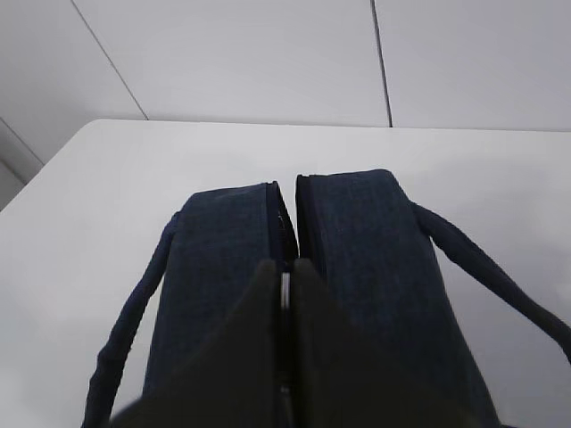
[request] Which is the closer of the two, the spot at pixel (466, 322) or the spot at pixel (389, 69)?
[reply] Should be the spot at pixel (466, 322).
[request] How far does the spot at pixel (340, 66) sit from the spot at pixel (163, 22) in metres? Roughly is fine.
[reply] I get 0.24 meters.
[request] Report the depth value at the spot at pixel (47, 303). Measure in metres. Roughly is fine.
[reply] It's about 0.50 meters away.
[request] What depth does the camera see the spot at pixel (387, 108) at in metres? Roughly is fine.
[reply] It's roughly 0.52 meters from the lens.
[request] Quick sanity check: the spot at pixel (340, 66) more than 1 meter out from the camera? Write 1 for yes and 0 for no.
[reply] 0
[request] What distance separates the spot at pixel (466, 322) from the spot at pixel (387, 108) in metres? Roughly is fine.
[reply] roughly 0.27 meters
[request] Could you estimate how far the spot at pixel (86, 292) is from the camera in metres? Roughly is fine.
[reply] Around 0.49 meters.
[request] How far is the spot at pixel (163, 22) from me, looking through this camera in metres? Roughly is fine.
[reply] Maybe 0.56 meters.
